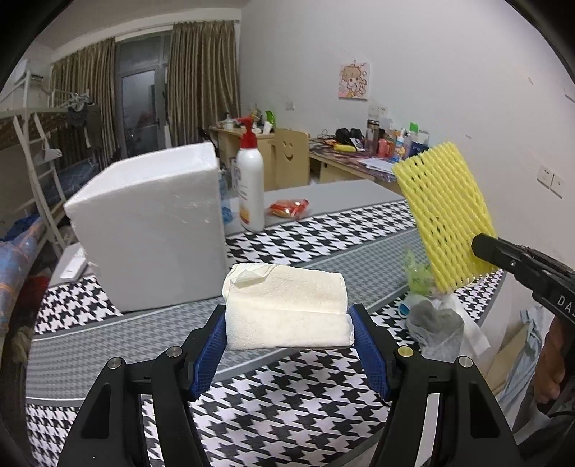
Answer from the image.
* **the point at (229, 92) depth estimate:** 289.0 centimeters.
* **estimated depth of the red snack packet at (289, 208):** 43.6 centimeters.
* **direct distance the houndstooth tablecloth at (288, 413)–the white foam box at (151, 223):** 21.6 centimeters.
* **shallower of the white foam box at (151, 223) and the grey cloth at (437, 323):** The white foam box.
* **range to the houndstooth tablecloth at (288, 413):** 15.8 centimeters.
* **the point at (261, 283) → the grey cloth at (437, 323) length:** 22.3 centimeters.
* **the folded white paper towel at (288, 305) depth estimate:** 11.5 centimeters.
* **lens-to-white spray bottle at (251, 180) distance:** 33.9 centimeters.
